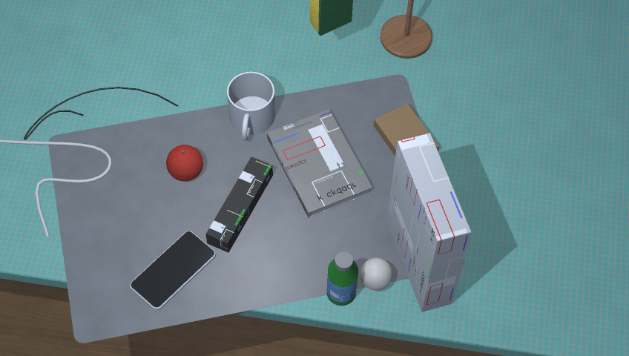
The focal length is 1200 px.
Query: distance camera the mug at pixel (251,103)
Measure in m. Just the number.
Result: 2.30
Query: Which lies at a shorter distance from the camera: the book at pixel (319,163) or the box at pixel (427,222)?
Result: box
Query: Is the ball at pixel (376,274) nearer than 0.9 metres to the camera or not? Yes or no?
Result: no
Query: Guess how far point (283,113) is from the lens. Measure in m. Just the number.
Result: 2.30
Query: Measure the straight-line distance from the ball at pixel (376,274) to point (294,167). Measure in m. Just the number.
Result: 0.27
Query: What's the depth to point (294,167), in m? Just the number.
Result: 2.22
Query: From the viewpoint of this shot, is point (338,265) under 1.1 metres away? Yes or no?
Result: no
